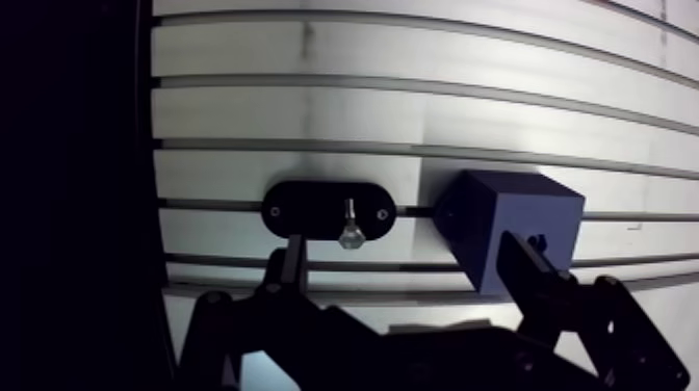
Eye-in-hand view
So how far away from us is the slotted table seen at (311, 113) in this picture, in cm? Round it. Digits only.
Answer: 29
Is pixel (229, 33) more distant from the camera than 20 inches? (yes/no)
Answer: no
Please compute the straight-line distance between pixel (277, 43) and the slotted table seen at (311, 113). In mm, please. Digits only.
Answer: 60
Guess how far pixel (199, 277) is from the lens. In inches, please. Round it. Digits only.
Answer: 13
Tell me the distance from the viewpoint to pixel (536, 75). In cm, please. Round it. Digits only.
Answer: 29
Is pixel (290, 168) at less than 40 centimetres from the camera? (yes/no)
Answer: yes
